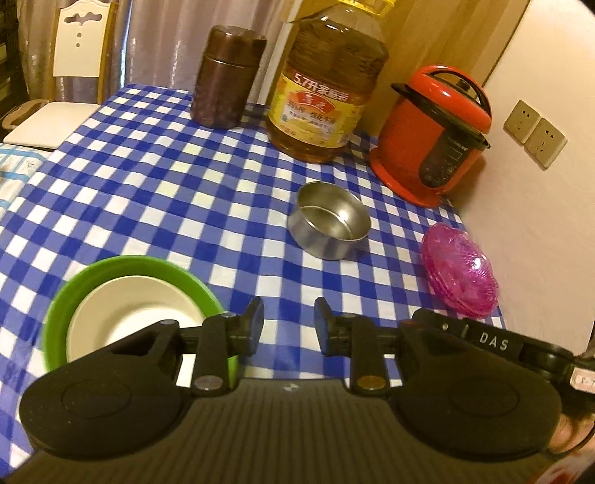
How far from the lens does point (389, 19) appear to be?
0.437 metres

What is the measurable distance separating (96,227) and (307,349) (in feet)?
0.949

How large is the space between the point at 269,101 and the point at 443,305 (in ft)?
1.867

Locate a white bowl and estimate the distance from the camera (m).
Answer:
(134, 317), 0.215 m

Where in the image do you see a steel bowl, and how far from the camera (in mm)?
(329, 220), 428 mm

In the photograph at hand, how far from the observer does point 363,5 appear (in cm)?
32.8

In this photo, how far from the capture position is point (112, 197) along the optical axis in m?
0.318

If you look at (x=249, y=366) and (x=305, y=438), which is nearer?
(x=305, y=438)

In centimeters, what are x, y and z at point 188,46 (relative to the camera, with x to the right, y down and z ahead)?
(-53.2, -98.4, 113.1)

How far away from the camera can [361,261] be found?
395mm

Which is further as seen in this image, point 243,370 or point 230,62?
point 230,62

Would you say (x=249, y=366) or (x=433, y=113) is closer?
(x=249, y=366)

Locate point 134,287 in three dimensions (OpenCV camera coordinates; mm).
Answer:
(-131, 44, 204)

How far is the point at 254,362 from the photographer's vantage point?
25.5 cm

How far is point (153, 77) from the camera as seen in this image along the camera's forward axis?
1.241 meters

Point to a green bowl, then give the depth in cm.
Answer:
(67, 298), 15.9 cm

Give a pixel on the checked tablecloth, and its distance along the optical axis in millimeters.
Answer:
[167,194], 357 millimeters

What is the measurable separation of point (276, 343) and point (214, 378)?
8.95 inches

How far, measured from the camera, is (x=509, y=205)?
45.8 centimetres

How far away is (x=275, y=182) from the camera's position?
0.449 metres

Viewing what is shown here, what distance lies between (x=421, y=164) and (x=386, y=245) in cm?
18.4
